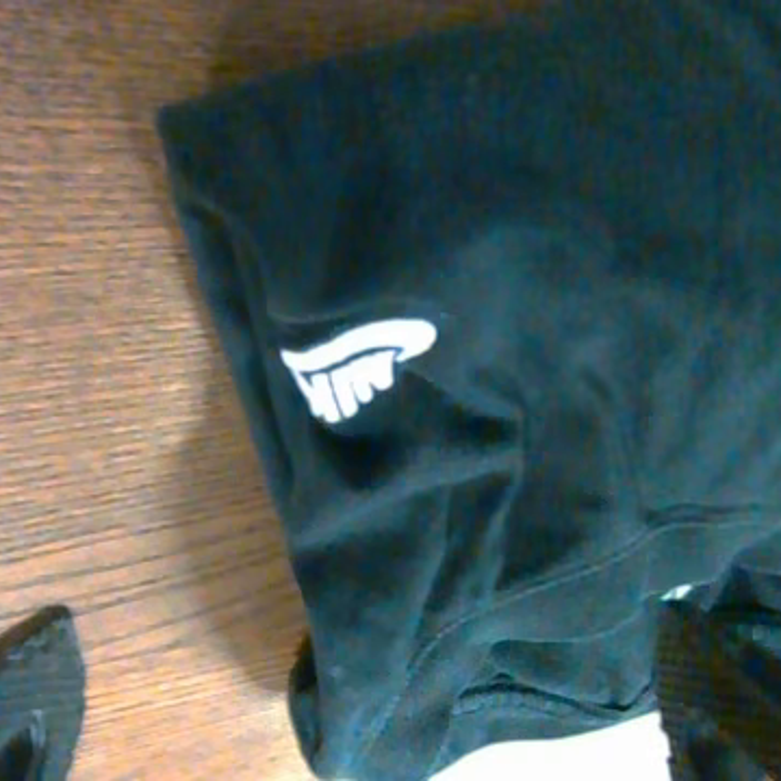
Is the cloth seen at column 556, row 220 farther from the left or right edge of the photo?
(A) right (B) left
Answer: B
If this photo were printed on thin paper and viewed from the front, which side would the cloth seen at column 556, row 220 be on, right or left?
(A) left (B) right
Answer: B
